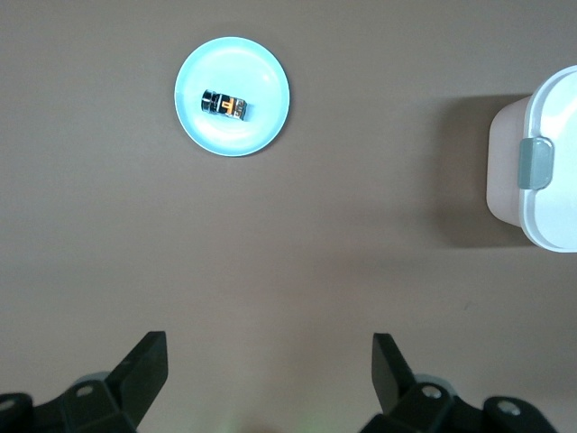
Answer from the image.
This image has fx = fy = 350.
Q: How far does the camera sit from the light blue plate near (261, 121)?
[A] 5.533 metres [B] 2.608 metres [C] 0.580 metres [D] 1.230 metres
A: C
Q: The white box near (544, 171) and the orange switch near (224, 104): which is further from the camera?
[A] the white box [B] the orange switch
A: B
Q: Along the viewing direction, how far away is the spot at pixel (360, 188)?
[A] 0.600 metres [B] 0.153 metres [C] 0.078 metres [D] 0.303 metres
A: A
